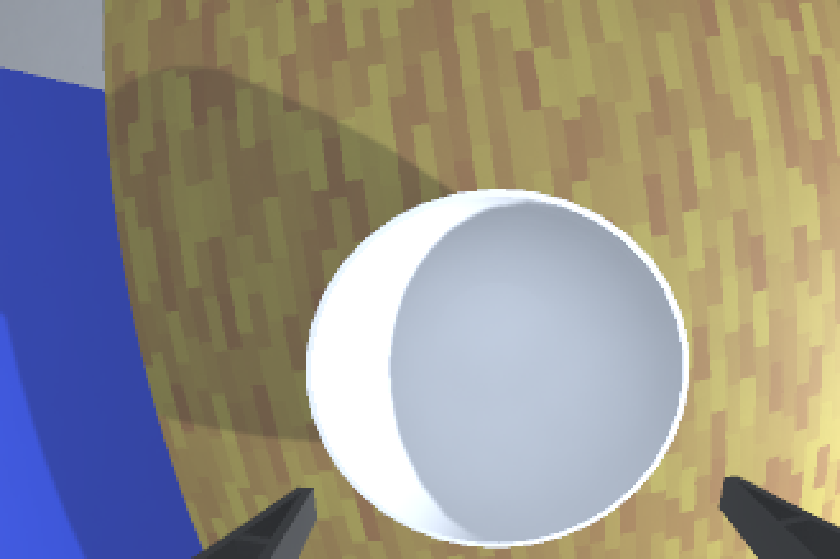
Query: My fingers need to get to the spot at x=762, y=292. Left or right, up or down, forward or back, by how much each?
Result: 0.166 m to the right, 0.009 m up and 0.208 m forward in the hand's frame.
Query: Which is closer to the gripper's jaws: the bowl @ x=496, y=368, or the spot at x=274, y=116?
Result: The bowl @ x=496, y=368 is the closer one.
